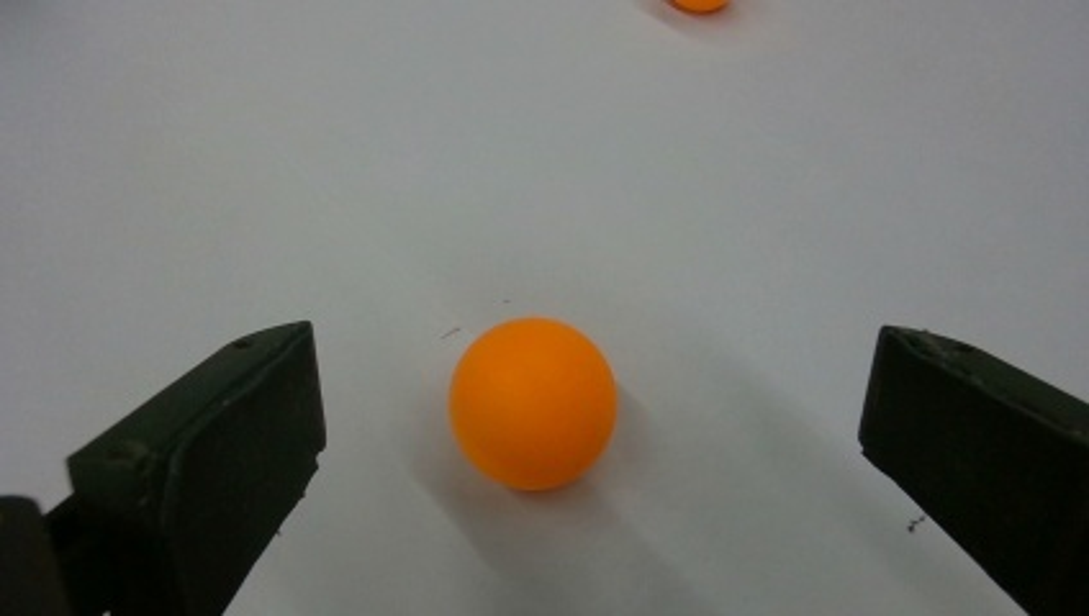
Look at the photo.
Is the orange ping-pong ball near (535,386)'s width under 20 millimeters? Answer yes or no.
No.
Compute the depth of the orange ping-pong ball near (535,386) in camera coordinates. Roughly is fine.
About 116 millimeters.
